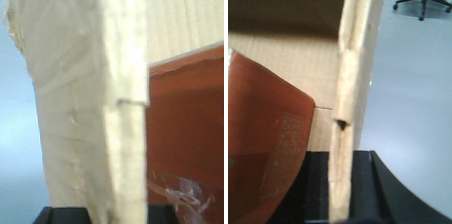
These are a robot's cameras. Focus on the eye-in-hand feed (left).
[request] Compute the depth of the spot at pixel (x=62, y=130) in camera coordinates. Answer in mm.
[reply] approx. 146 millimetres
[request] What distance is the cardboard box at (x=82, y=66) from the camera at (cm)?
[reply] approx. 10.7 centimetres
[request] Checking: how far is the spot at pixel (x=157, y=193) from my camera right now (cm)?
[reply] approx. 25.9 centimetres
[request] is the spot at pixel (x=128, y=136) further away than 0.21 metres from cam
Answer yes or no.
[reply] no
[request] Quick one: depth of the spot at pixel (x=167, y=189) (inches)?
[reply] approx. 9.3 inches
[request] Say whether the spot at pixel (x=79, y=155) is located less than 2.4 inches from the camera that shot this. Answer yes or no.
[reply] no
